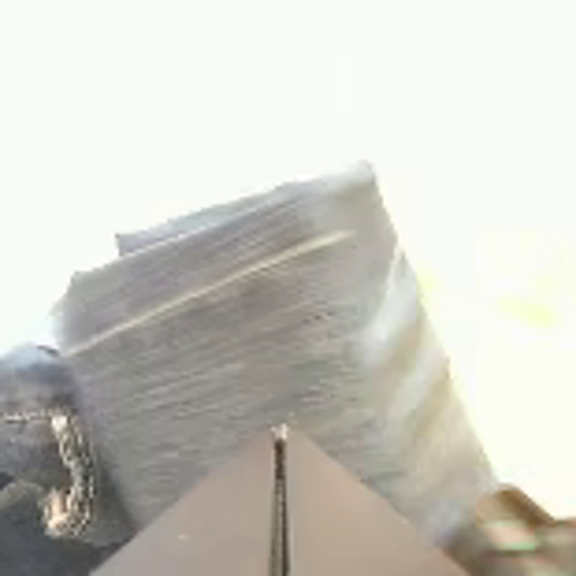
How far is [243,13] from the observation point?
1.753 ft

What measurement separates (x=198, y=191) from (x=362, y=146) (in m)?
0.120

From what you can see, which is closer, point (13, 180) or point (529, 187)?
point (13, 180)

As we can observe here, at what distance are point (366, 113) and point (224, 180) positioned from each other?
115 mm

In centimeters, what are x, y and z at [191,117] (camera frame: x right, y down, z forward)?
(-5.5, -9.7, 50.6)

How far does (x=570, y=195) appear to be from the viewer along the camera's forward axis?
2.117ft

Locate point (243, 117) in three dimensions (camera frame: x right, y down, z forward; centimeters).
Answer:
(-2.6, -10.0, 52.2)

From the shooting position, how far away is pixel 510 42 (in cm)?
64.5

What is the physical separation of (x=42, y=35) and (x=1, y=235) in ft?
0.367

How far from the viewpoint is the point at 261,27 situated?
21.24 inches

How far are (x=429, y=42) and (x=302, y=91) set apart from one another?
0.113 metres

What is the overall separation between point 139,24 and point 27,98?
0.080m

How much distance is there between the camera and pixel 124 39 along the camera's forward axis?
0.493 metres

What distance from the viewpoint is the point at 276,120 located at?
1.749 feet

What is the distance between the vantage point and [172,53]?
19.92 inches

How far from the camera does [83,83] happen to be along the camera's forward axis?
478 mm

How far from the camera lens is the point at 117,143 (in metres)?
0.482

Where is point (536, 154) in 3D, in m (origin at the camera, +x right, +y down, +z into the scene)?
(0.176, -0.095, 0.637)

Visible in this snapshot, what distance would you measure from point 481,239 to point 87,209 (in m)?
0.266

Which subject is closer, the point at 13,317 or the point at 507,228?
the point at 13,317
